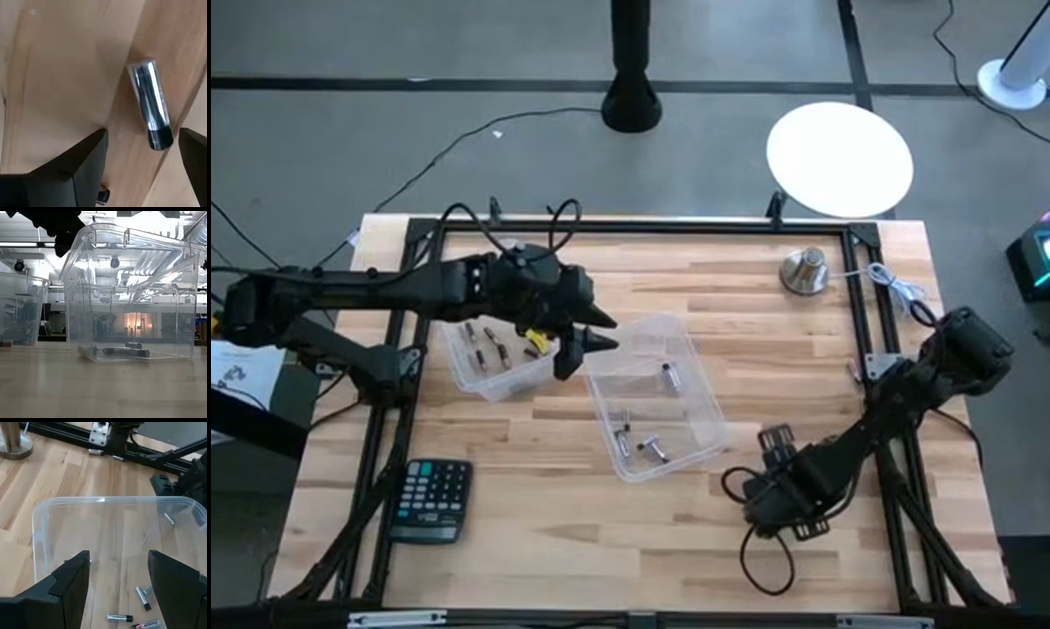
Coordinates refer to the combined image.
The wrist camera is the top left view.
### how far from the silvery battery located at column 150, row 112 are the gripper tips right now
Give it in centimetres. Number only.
2.3

